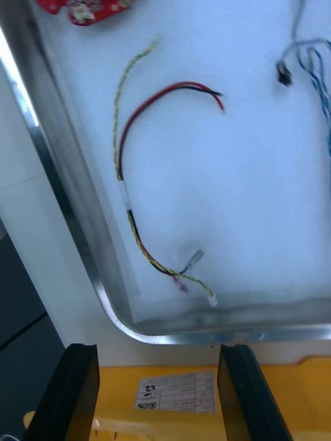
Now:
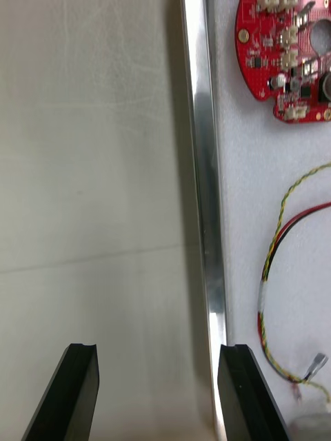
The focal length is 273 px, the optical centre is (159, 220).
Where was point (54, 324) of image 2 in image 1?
out of view
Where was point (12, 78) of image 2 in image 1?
out of view
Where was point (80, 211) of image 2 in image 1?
out of view
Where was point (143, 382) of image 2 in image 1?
out of view
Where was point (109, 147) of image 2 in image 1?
out of view
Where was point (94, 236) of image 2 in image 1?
out of view
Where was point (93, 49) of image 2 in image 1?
out of view
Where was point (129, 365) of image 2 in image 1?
out of view
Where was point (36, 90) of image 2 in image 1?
out of view
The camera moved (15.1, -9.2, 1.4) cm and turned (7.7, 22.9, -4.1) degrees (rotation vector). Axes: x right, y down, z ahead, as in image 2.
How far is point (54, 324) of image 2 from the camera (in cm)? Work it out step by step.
In image 1: out of view, so can't triangulate
Depth ≈ 18.5 cm
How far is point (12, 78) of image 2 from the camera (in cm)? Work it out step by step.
In image 1: out of view, so can't triangulate
Depth ≈ 15.2 cm
